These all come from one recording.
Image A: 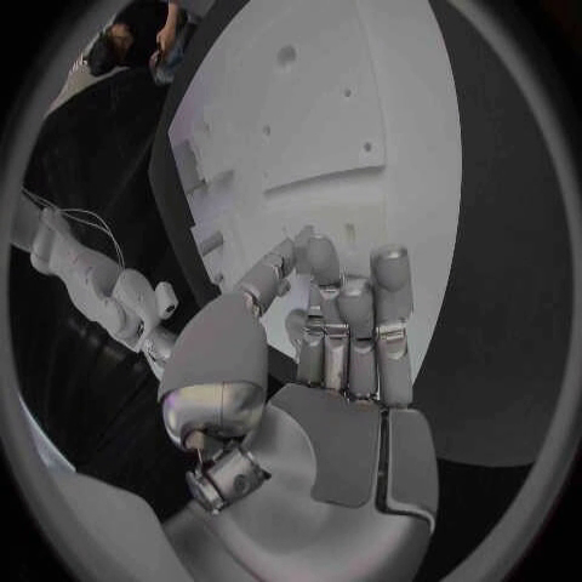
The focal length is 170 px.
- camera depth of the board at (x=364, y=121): 2.9 inches
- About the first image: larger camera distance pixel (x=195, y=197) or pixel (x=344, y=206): Pixel (x=195, y=197)
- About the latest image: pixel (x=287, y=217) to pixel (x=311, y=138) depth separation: 1.8 inches
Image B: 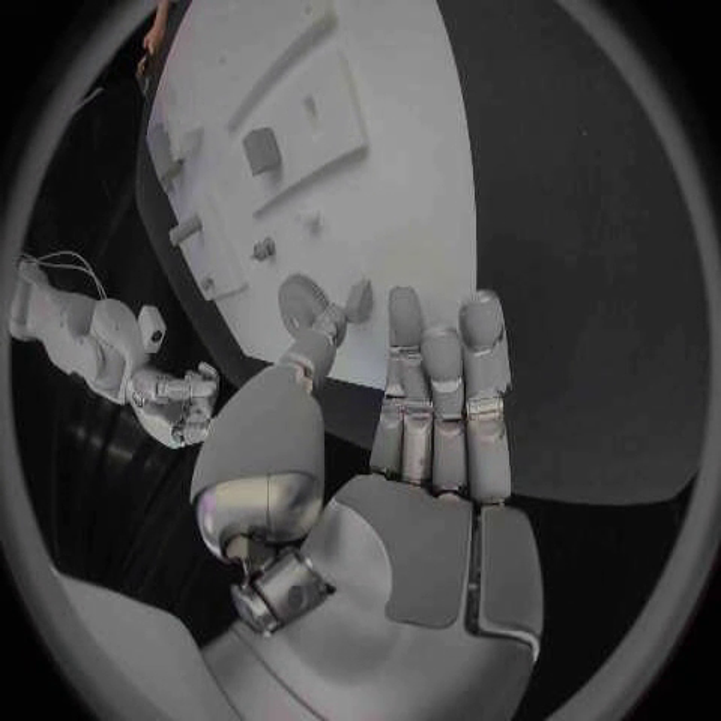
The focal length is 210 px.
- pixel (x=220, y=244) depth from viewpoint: 6.9 inches
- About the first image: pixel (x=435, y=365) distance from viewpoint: 4.9 inches
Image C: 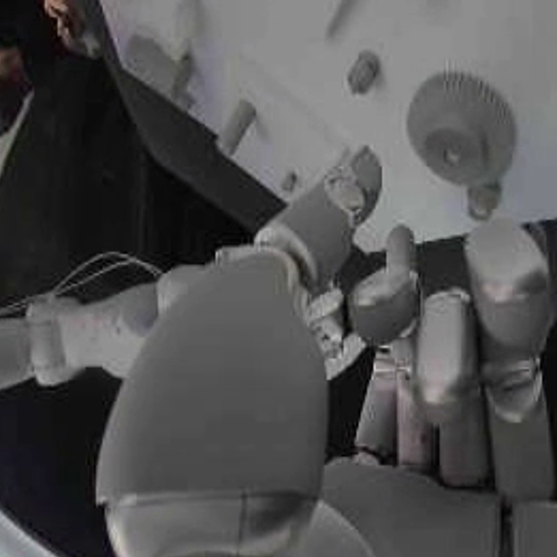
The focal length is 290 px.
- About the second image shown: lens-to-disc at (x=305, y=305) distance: 6.4 inches
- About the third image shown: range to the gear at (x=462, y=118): 4.4 inches
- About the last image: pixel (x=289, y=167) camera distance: 10.6 inches
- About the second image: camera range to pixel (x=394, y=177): 3.6 inches
